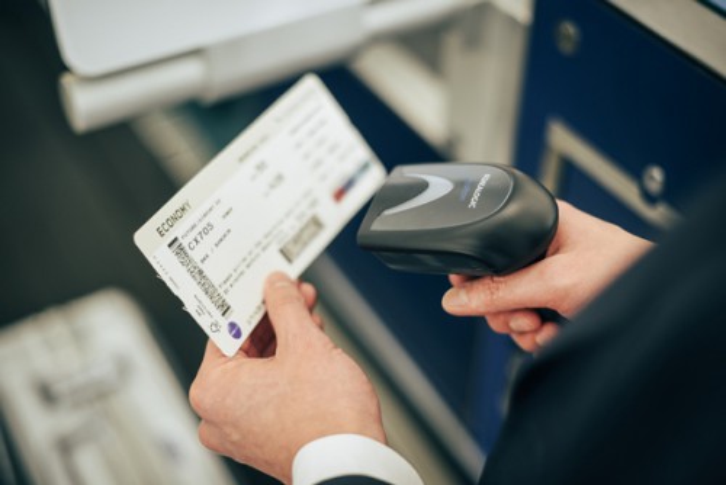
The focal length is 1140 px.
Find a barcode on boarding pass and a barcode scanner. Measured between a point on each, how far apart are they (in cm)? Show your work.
Barcode on boarding pass: at (199, 276), depth ≈ 62.3 cm
Barcode scanner: at (461, 221), depth ≈ 61.6 cm
Offset across the image ≈ 14.5 cm
Depth offset = 62.3 - 61.6 = 0.7 cm
Total distance = sqrt(offset across the image^2 + depth offset^2) = sqrt(14.5^2 + 0.7^2) = 14.5 cm
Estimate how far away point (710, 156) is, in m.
0.68
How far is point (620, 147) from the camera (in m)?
0.74
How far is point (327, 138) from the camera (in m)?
0.71
